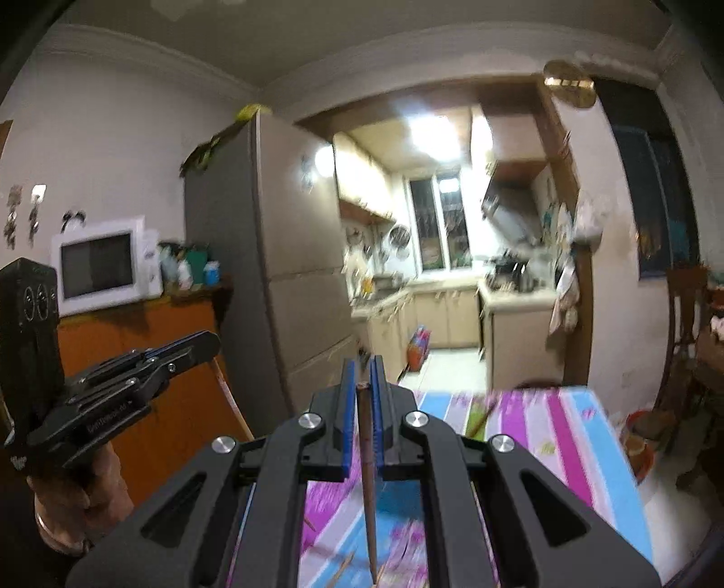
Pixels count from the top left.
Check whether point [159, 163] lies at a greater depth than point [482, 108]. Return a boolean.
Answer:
false
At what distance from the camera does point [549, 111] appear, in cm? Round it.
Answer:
Depth: 100 cm.
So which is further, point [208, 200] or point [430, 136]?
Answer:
Probably point [430, 136].
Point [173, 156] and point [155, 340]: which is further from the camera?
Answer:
Farther: point [173, 156]
